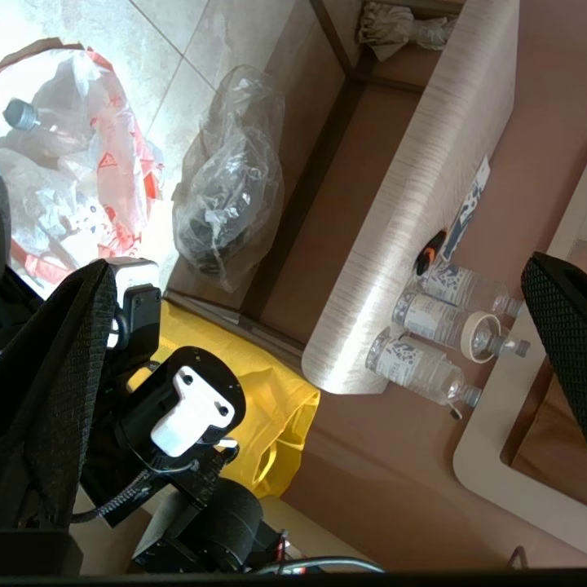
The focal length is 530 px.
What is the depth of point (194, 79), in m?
0.83
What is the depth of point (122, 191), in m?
0.53
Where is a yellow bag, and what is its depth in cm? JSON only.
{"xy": [270, 433], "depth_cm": 83.8}
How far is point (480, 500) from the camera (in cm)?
99.3
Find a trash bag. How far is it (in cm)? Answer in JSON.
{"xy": [227, 210], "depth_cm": 85.1}
